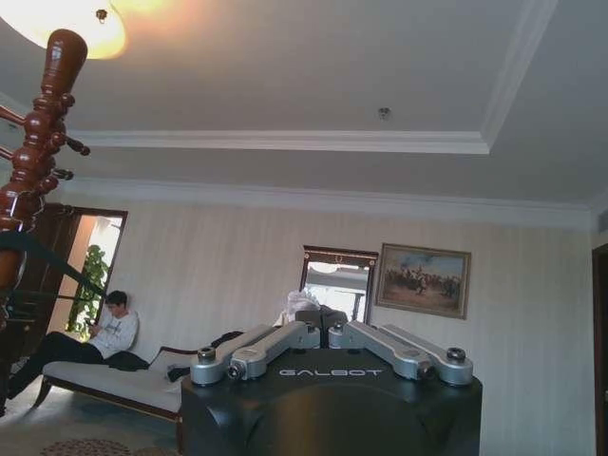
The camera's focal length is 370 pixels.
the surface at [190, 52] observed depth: 7.5 feet
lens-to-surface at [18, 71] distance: 9.2 feet
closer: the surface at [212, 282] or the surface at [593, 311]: The surface at [593, 311]
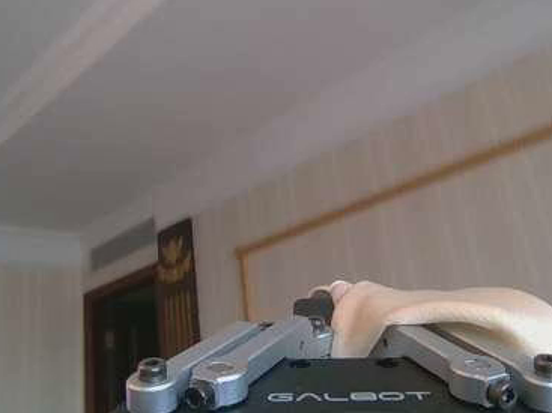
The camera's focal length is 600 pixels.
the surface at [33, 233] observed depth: 12.8 feet
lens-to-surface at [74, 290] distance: 13.1 feet
